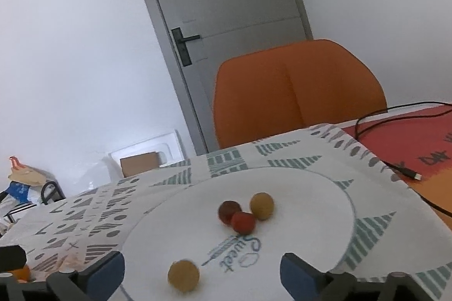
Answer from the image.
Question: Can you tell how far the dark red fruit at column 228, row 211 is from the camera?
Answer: 288 millimetres.

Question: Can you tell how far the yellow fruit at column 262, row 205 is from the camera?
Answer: 277 millimetres.

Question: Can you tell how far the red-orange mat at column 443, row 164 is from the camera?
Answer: 268 millimetres.

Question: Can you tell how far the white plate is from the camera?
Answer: 256 millimetres.

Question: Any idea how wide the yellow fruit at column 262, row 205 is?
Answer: 25 millimetres.

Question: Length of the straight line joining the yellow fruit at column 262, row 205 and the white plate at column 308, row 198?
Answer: 46 millimetres.

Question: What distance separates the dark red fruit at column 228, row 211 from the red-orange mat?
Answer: 284 millimetres.

